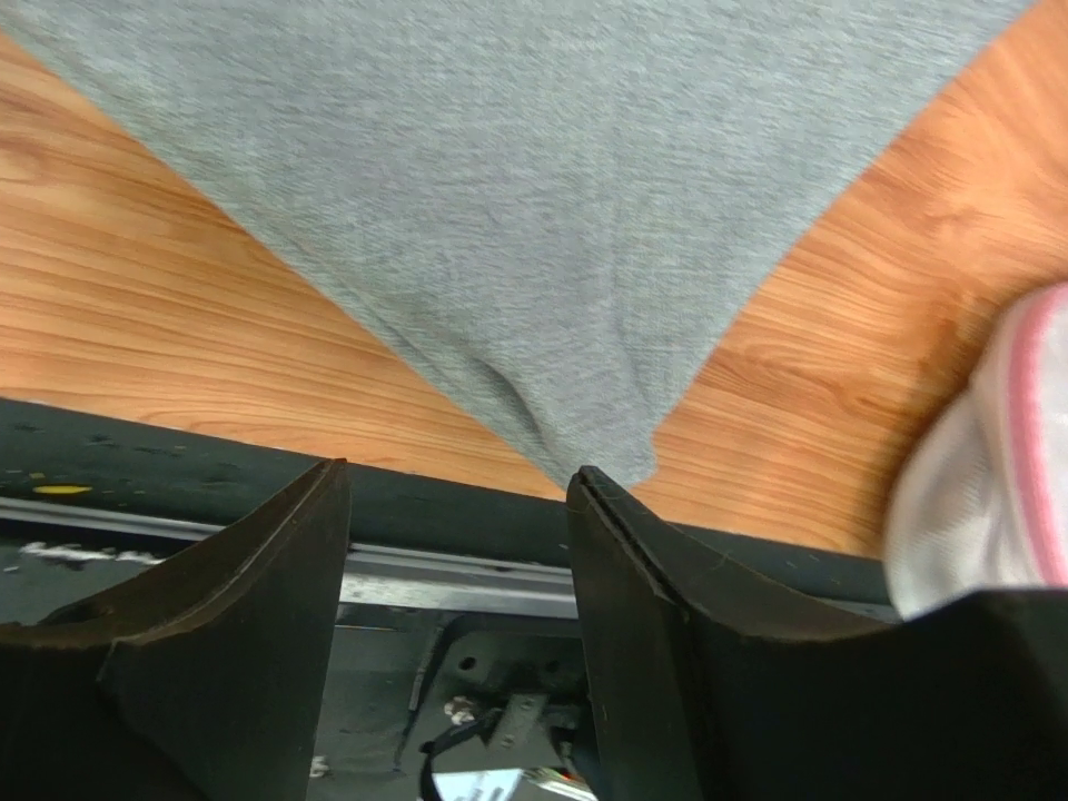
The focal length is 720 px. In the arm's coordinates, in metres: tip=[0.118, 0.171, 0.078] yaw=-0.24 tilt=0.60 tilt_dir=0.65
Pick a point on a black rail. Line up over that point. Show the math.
Black rail: pixel (8, 442)
Where the gripper would land: (364, 366)
Gap right in the picture ≈ -0.093 m
Gap up in the picture ≈ -0.007 m
Picture right, in the arm's axes = (cos(yaw), sin(yaw)) = (cos(-0.24), sin(-0.24)) = (0.971, -0.238)
Picture up, in the arm's axes = (-sin(yaw), cos(yaw)) = (0.238, 0.971)
Move = gap right * picture right + gap up * picture up = -0.093 * (0.971, -0.238) + (-0.007) * (0.238, 0.971) = (-0.092, 0.015) m
New position = tip + move = (0.118, 0.171) + (-0.092, 0.015) = (0.026, 0.186) m
Distance to move = sqrt((-0.092)^2 + 0.015^2) = 0.093 m
Lined up to begin with (within 0.02 m)? 0.093 >= 0.02, so no
